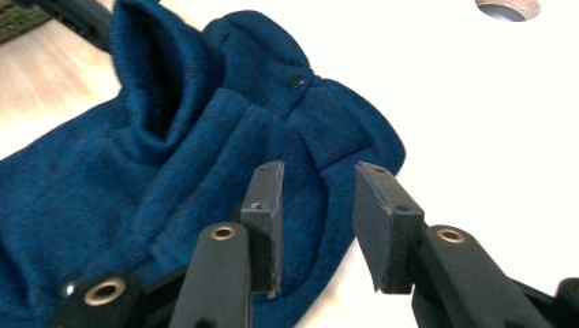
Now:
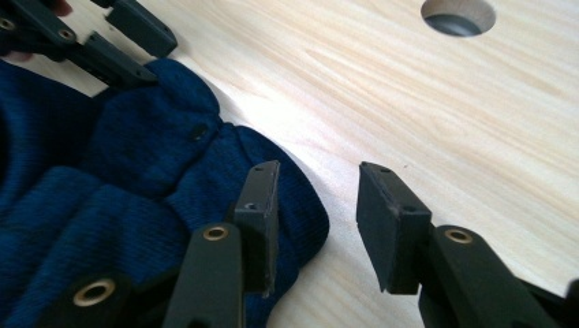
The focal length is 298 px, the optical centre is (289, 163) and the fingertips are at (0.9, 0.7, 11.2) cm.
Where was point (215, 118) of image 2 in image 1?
[308, 70]
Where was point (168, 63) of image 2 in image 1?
[260, 19]
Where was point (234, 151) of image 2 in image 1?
[329, 96]
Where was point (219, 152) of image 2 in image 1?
[316, 96]
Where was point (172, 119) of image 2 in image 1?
[270, 69]
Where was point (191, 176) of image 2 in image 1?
[298, 115]
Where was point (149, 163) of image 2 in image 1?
[263, 102]
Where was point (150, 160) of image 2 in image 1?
[264, 100]
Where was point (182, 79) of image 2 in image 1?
[277, 35]
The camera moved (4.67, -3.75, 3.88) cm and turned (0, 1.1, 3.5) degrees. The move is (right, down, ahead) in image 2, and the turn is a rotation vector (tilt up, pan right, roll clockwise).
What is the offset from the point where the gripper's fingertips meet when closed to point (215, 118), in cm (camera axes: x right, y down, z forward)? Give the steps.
Same point in image 1: (308, 70)
Lens distortion: small
With the camera's turn undone = (308, 70) rotated by (0, -1.1, -3.5) degrees = (297, 69)
Parallax in x = 297 − 215 = 82 px
Pixels from centre = 297 − 289 = 8 px
Depth = (focal length × move right − pixels from centre × move ahead) / parallax = (298 × 4.67 − 8 × 3.88) / 82 = (1391.66 − 31.04) / 82 = 1360.62 / 82 = 16.6 cm
Right of the camera = (x − centre x) × depth / focal length = (215 − 289) × 16.6 / 298 = -4.1 cm
Down from the camera = (y − centre y) × depth / focal length = (118 − 163) × 16.6 / 298 = -2.5 cm
From the fingertips = (right, down, depth) − fingertips = (-4.1, -2.5, 16.6) − (0.9, 0.7, 11.2) = (-5.0, -3.2, 5.4) cm
Between the fingers? no
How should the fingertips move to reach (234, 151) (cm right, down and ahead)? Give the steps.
Same point in image 1: (329, 96)
Lens distortion: small
With the camera's turn undone = (329, 96) rotated by (0, -1.1, -3.5) degrees = (319, 94)
Parallax in x = 319 − 234 = 85 px
Pixels from centre = 319 − 289 = 30 px
Depth = (focal length × move right − pixels from centre × move ahead) / parallax = (298 × 4.67 − 30 × 3.88) / 85 = (1391.66 − 116.4) / 85 = 1275.26 / 85 = 15.0 cm
Right of the camera = (x − centre x) × depth / focal length = (234 − 289) × 15.0 / 298 = -2.8 cm
Down from the camera = (y − centre y) × depth / focal length = (151 − 163) × 15.0 / 298 = -0.6 cm
From the fingertips = (right, down, depth) − fingertips = (-2.8, -0.6, 15.0) − (0.9, 0.7, 11.2) = (-3.7, -1.3, 3.8) cm
Between the fingers? no
